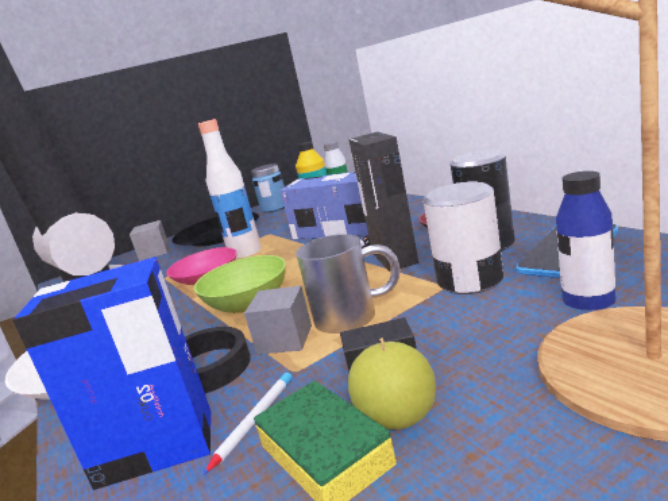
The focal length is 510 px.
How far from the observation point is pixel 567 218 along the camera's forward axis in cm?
48.1

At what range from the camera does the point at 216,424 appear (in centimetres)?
45.1

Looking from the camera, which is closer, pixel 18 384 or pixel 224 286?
pixel 18 384

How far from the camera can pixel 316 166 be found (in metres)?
1.028

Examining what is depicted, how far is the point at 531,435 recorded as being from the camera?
370 mm

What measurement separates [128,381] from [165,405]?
35 mm

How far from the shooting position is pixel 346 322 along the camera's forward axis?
552 millimetres

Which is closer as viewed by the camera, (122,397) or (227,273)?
(122,397)

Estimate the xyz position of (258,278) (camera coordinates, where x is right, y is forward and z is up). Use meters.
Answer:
(-0.108, 0.720, -0.040)

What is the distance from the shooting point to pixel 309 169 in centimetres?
102.6

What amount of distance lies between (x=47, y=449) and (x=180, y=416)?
173mm

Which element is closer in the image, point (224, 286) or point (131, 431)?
point (131, 431)

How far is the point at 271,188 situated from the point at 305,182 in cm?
22.8

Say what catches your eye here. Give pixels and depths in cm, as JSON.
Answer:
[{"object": "sponge", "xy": [325, 444], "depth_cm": 35.6}, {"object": "bowl", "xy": [239, 281], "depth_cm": 72.2}, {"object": "bottle", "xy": [586, 243], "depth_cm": 47.8}, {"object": "block", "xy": [149, 241], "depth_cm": 98.1}]

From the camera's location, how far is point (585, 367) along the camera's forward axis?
404mm

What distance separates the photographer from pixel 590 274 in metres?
0.488

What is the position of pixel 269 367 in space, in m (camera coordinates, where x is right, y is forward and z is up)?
(-0.067, 0.522, -0.120)

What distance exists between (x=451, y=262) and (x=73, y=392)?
1.277ft
